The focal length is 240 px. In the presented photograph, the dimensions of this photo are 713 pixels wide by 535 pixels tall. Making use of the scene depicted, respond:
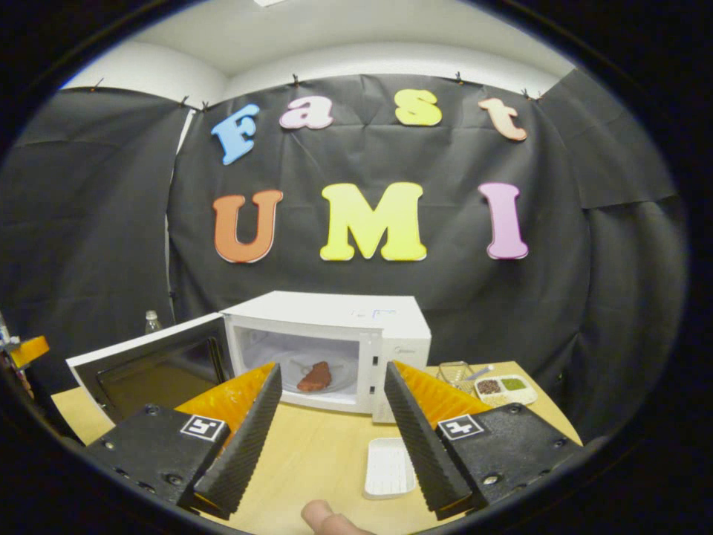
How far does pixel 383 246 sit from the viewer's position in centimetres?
78.5

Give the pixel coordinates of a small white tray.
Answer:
(388, 467)

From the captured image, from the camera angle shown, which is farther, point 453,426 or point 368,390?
point 368,390

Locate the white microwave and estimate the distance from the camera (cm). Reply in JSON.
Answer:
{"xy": [361, 327], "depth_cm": 40.3}

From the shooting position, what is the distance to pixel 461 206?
73.9cm

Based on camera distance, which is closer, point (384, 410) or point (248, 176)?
point (384, 410)

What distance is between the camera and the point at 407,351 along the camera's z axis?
363 millimetres

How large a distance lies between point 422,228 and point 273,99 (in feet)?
3.07

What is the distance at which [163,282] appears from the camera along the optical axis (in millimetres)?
740

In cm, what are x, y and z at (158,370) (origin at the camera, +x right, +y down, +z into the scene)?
(-32.1, 19.6, 25.6)

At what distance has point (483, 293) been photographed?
2.406ft

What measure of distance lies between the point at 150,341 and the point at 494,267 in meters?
0.93

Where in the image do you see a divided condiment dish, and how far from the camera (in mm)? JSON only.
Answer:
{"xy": [502, 386], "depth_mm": 507}

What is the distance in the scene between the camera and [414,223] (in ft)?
2.51

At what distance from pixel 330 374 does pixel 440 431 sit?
54.8cm

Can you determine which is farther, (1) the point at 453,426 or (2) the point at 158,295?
(2) the point at 158,295

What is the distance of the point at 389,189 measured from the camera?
2.537ft

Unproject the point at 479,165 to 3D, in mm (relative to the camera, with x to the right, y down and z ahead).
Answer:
(460, -417, 714)

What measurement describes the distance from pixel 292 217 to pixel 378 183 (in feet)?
1.09

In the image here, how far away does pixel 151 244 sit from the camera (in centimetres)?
71.7
